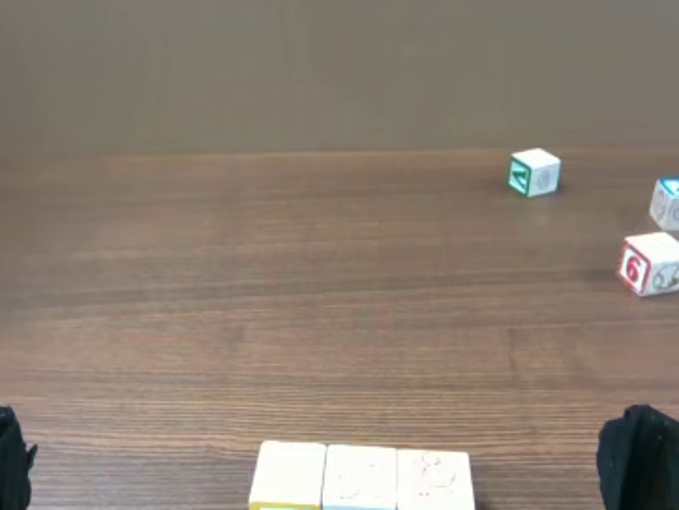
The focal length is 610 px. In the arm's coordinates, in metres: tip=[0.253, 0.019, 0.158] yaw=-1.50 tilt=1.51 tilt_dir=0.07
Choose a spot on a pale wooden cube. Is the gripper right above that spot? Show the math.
Pale wooden cube: at (437, 505)
Going straight down, the gripper lands: below the picture
Offset right in the picture ≈ 0.040 m
Offset up in the picture ≈ 0.086 m
Picture right, in the arm's axes = (cos(yaw), sin(yaw)) = (cos(-1.50), sin(-1.50)) = (0.071, -0.997)
Picture up, in the arm's axes = (-sin(yaw), cos(yaw)) = (0.997, 0.071)
Move = offset right · picture right + offset up · picture up = 0.040 · (0.071, -0.997) + 0.086 · (0.997, 0.071) = (0.089, -0.034) m
New position = tip + move = (0.253, 0.019) + (0.089, -0.034) = (0.342, -0.015) m
Distance to move = √(0.089² + (-0.034)²) = 0.095 m
Lined up (within 0.02 m)? 0.095 ≥ 0.02, so no
